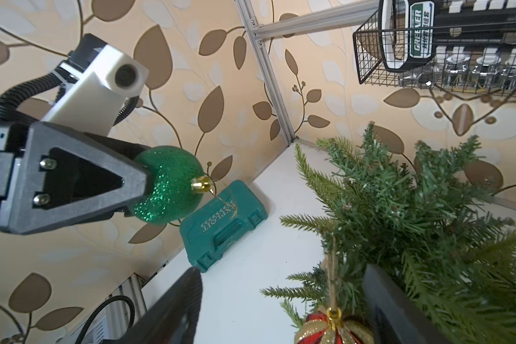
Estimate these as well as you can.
Which direction and how far sideways to align the fingertips with the round green glitter bauble? No need to be exact.
Answer:
Left by 7 cm.
After going 2 cm forward, am I still short of the round green glitter bauble? Return a boolean.
Answer:
True
how should the end effector move to reach the red ornament, relative to itself
No need to be exact.
Answer:
Right by 4 cm; down by 9 cm; forward by 3 cm.
